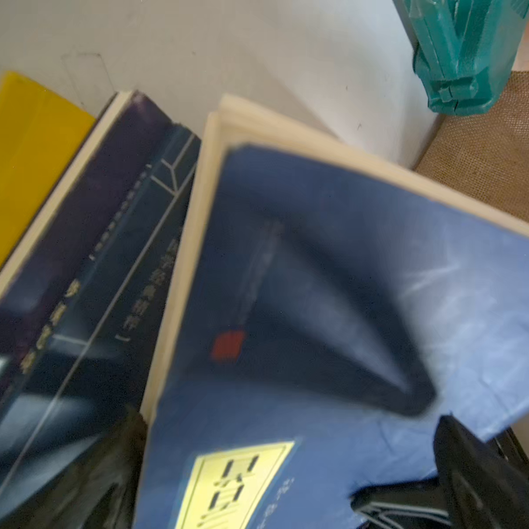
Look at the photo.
Question: Which direction and how far sideways to align the fingertips with the yellow cover at pixel 34,129?
Answer: Left: 7.2 cm

Question: How far does the TCP still need to travel forward to reach the level of the yellow cover at pixel 34,129?
Answer: 2.8 cm

